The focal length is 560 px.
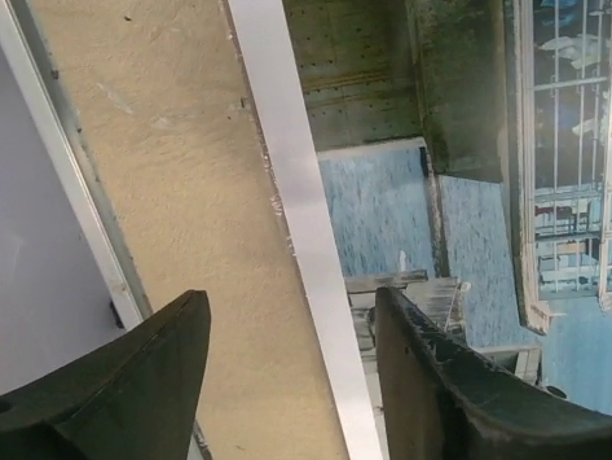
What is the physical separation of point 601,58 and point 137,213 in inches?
6.11

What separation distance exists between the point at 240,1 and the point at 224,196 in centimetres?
6.4

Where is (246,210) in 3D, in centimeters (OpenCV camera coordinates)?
(-2.0, -0.7, 19.2)

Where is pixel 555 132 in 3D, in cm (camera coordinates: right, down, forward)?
(7.4, -2.9, 16.0)

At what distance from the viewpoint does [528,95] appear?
156 mm

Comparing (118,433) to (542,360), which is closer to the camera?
(118,433)

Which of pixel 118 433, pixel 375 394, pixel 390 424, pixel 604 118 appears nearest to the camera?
pixel 118 433

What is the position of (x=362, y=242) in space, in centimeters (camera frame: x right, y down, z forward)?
(2.0, 0.4, 19.1)

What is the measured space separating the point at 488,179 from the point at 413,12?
56mm

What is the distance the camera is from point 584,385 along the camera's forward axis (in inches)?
8.26

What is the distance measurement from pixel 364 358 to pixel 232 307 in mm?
54

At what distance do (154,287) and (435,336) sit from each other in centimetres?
13.9

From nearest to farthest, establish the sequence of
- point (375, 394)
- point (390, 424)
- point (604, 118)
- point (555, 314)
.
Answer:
point (390, 424) → point (604, 118) → point (555, 314) → point (375, 394)

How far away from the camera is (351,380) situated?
8.94 inches

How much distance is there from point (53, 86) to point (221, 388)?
0.454 ft

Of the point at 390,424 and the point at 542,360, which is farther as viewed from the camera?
the point at 542,360

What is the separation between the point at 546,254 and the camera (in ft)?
0.598

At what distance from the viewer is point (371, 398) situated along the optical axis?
23.1cm

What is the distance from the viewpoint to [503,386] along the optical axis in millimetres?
81

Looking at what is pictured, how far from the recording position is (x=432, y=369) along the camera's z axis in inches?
3.46

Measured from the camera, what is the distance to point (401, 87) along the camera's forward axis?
159mm

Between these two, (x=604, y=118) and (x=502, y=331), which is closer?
(x=604, y=118)

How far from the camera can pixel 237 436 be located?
26.0 centimetres
